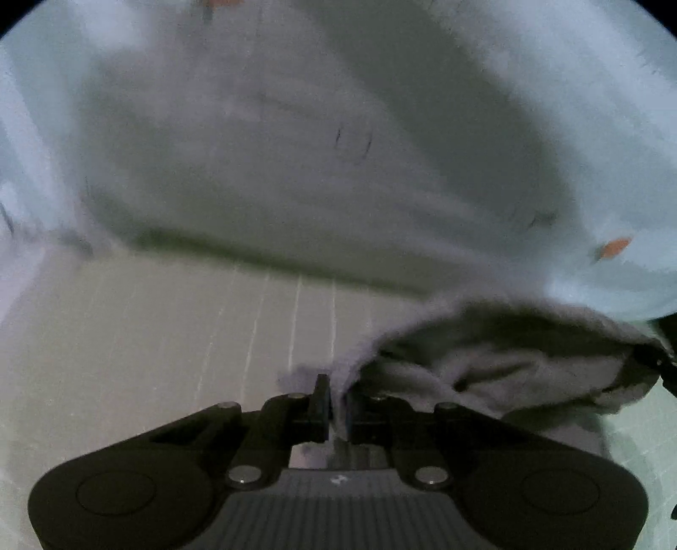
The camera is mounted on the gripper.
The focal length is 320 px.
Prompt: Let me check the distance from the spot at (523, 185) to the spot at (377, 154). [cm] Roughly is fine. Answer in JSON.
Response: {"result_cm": 14}

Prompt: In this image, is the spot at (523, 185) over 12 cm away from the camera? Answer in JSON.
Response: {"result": true}

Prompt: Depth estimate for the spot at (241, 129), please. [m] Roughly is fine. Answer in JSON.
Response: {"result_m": 0.24}

